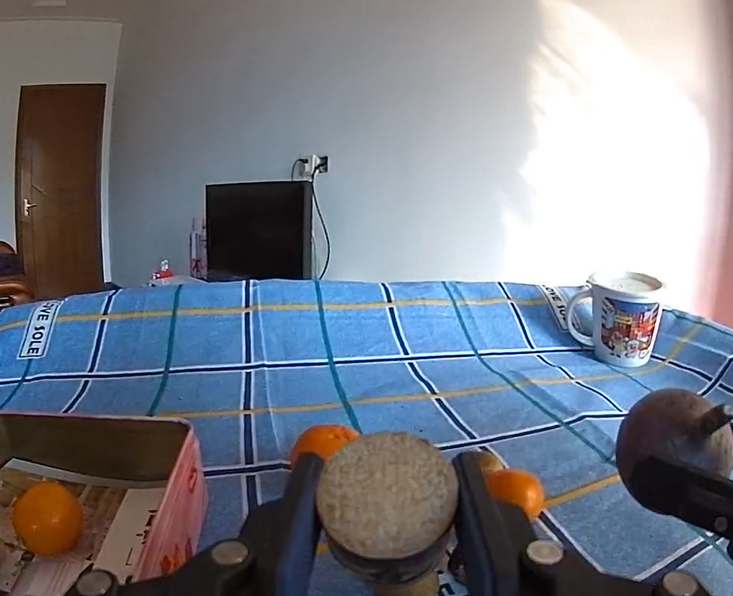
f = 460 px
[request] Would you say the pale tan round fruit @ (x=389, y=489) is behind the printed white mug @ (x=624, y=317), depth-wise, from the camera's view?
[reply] no
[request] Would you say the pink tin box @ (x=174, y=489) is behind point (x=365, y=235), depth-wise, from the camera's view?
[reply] no
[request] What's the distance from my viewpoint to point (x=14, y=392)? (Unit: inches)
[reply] 12.8 in
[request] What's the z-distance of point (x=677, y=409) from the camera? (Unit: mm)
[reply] 130 mm
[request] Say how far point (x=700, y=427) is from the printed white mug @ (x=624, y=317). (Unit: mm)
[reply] 375 mm
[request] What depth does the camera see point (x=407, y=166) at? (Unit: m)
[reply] 1.550 m
